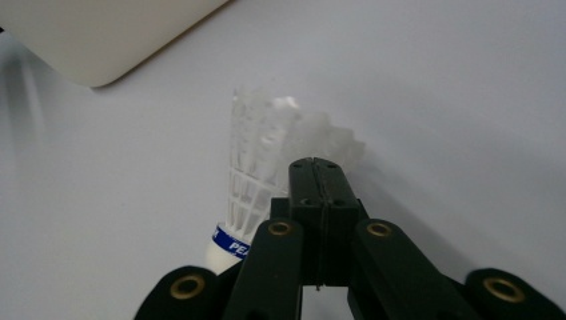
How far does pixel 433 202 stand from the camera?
0.415 ft

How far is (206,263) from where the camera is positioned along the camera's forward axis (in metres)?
0.131

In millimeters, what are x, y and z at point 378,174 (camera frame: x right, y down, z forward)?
(46, 7, 140)

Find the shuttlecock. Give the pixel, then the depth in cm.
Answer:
[258, 160], 16.1 cm

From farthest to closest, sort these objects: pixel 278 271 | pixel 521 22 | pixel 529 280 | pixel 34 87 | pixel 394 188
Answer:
pixel 34 87, pixel 521 22, pixel 394 188, pixel 529 280, pixel 278 271

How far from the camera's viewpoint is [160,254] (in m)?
0.154

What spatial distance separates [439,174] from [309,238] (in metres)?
0.086

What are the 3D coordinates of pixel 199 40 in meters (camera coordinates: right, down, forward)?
(-0.072, -0.103, 0.251)

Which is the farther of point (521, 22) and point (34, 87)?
point (34, 87)

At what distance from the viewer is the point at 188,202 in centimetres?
16.6

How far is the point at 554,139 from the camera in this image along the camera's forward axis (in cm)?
12.5

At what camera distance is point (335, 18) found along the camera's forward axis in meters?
0.213

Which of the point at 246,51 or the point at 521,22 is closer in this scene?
the point at 521,22

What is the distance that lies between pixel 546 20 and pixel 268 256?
201 millimetres

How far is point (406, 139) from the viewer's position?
0.146 m

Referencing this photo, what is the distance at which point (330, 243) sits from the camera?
3.02 inches

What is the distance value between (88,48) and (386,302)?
25.9cm

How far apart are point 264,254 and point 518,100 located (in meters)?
0.149
